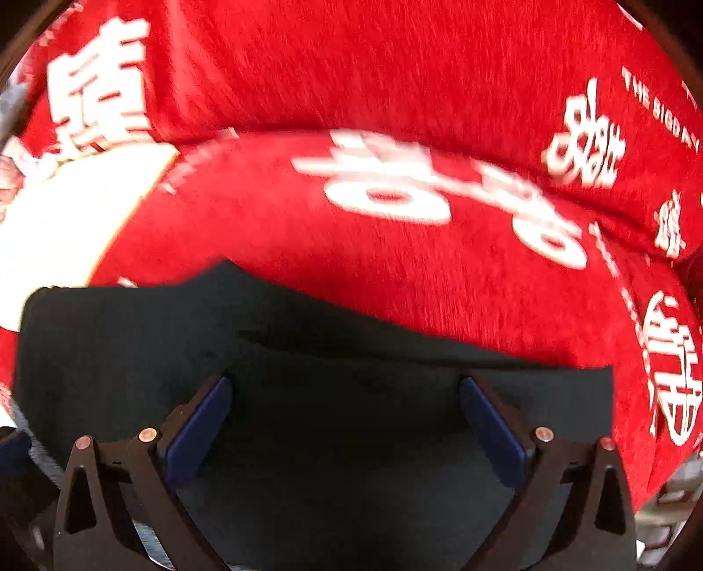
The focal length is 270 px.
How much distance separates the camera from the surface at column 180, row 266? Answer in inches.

7.4

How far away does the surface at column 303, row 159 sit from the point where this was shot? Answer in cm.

27.3

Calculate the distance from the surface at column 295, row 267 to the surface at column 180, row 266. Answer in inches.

3.8

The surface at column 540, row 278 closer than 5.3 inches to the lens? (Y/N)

N

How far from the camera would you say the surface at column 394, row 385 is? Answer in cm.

12.4

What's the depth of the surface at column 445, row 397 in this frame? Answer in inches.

4.7

